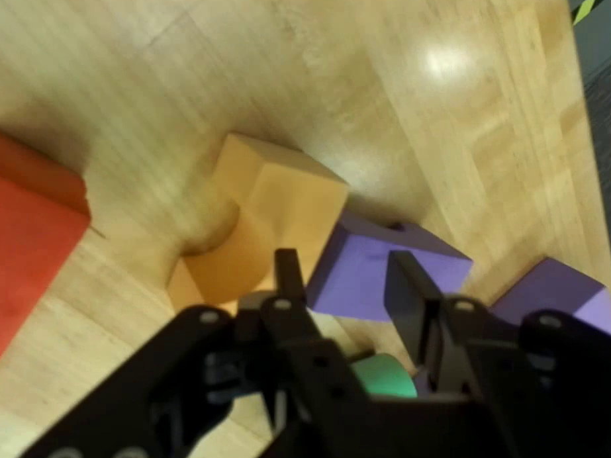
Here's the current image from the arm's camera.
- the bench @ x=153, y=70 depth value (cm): 16
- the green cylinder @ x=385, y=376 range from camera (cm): 26
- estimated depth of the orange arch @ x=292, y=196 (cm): 17
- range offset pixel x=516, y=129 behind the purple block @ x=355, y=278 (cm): 6
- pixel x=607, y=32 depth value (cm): 160
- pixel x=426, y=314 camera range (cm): 14
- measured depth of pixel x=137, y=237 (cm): 19
